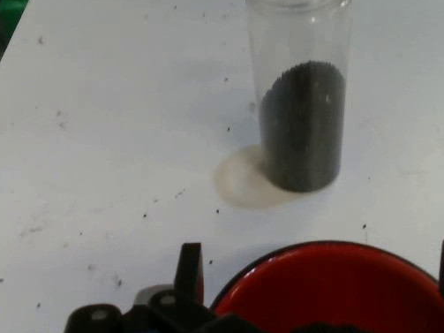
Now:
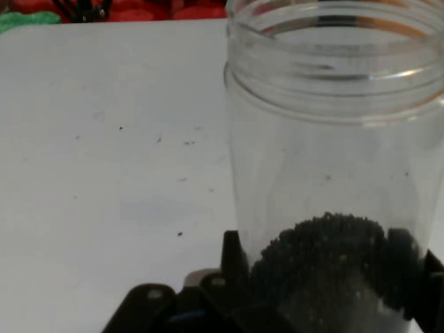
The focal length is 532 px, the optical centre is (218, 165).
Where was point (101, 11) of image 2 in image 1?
out of view
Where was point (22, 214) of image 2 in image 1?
[122, 73]
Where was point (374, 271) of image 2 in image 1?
[316, 81]
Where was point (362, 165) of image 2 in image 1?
[306, 37]
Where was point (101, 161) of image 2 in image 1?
[164, 34]
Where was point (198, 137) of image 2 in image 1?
[230, 11]
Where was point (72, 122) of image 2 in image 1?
[138, 5]
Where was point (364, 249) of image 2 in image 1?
[310, 72]
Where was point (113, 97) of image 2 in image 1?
out of view
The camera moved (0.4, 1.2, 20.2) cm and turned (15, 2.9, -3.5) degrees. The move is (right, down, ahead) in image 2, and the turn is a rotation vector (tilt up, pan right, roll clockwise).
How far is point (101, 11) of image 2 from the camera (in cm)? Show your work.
In image 1: out of view, so can't triangulate
Estimated depth: about 82.1 cm
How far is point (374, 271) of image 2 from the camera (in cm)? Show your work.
In image 1: (316, 81)
Lens distortion: small
With the camera's turn undone = (316, 81) rotated by (-15, -2.9, 3.5) degrees = (288, 226)
Parallax in x = 288 - 374 = -86 px
Pixels from centre = 288 - 218 = 70 px
Depth = (focal length * move right - pixels from centre * move ahead) / parallax = (532 * 0.4 - 70 * 20.2) / (-86) = (212.8 - 1414) / (-86) = -1201.2 / (-86) = 14.0 cm
